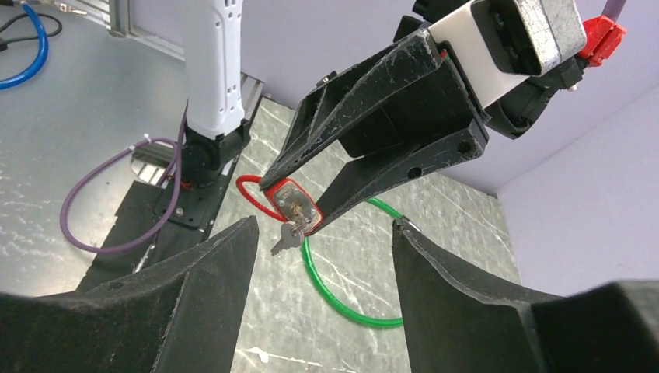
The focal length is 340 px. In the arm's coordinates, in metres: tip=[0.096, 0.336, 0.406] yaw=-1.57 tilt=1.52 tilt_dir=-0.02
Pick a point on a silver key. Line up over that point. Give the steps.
Silver key: pixel (291, 240)
Spot straight below the gripper: (201, 365)
Error right in the image: about 0.000 m
Error up in the image: about 0.014 m
Image right, in the arm's axes = (cos(yaw), sin(yaw)) = (cos(-1.57), sin(-1.57)) = (0.001, -1.000)
Image up, in the arm's axes = (-sin(yaw), cos(yaw)) = (1.000, 0.001)
Move = error right * image right + error up * image up = 0.000 * (0.001, -1.000) + 0.014 * (1.000, 0.001) = (0.014, 0.000) m
Goal = tip + move = (0.096, 0.336) + (0.014, 0.000) = (0.110, 0.336) m
Length of the move = sqrt(0.014^2 + 0.000^2) = 0.014 m
Lined up before moving (within 0.02 m)? 0.014 < 0.02, so yes
